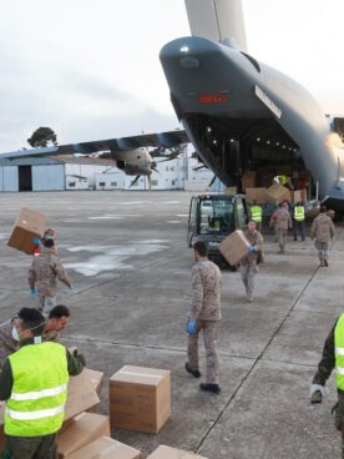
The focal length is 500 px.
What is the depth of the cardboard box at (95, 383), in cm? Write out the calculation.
Edge pixels: (85, 369), (100, 394)
Real span: about 25.8 cm
Span in pixels = sqrt((100 - 85)^2 + (394 - 369)^2) = 29 px
Depth = focal length * real span / span in pixels = 500 * 25.8 / 29 = 444.8 cm
